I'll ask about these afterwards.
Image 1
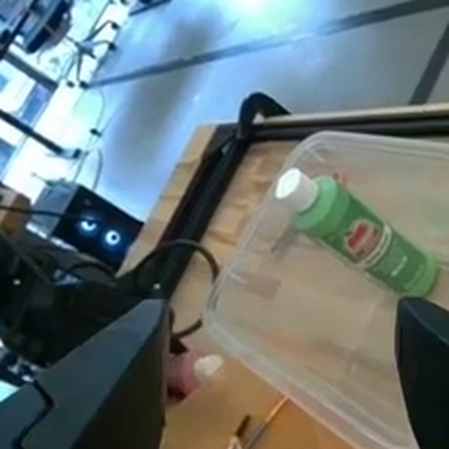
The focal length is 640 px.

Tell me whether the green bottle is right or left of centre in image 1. Right
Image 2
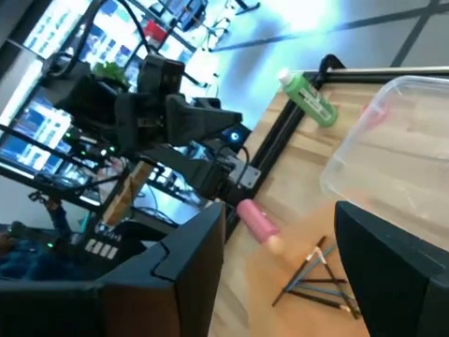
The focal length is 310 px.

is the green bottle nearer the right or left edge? Right
